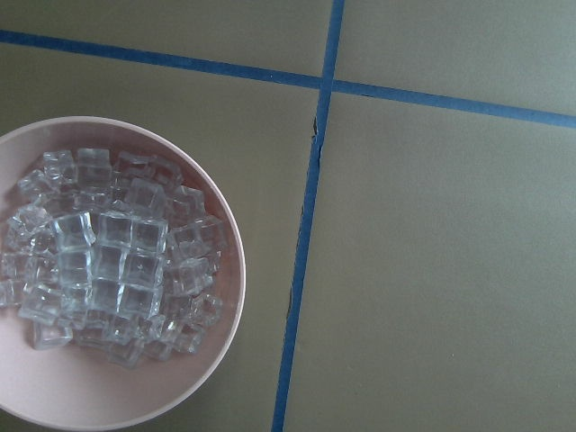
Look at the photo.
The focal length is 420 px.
Given pixel (92, 217) and pixel (452, 418), the farther one from the lens is pixel (452, 418).
Looking through the camera, pixel (211, 68) is about 35 centimetres away.
Straight-line distance, pixel (211, 68) to pixel (198, 126): 5 centimetres.
The z-distance from the camera to pixel (198, 126) is 36 centimetres.
A string stretched from pixel (335, 372) to pixel (320, 193) would measure 16 centimetres.
Pixel (395, 294) lies at roughly 37 centimetres from the camera.
